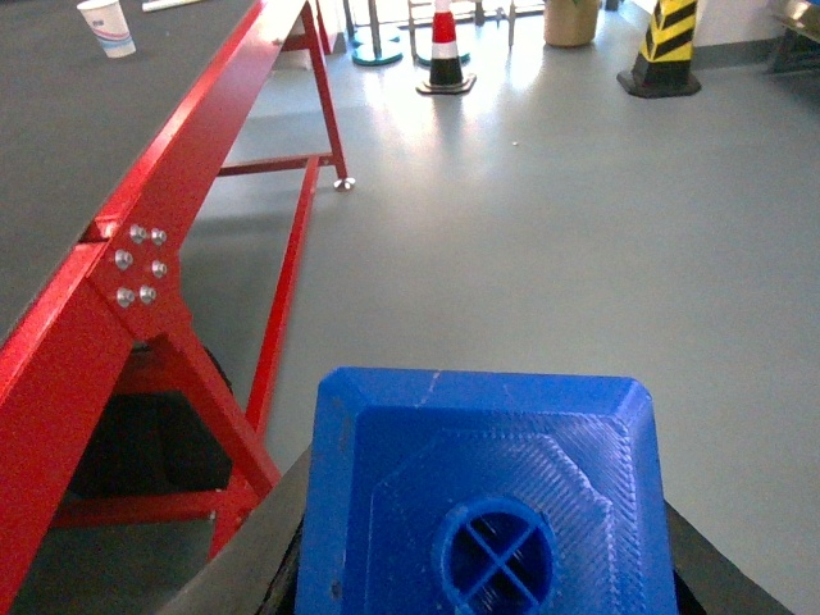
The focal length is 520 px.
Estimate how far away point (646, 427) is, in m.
0.065
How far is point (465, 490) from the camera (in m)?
0.062
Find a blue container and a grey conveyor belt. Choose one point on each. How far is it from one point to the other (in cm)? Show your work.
Blue container: at (470, 493), depth ≈ 6.2 cm
Grey conveyor belt: at (86, 133), depth ≈ 72.6 cm
Difference across the image ≈ 55.7 cm
Depth difference = 72.6 − 6.2 = 66.4 cm
Straight-line distance = √(difference across the image² + depth difference²) = √(55.7² + 66.4²) = 86.7 cm
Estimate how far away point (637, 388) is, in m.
0.070
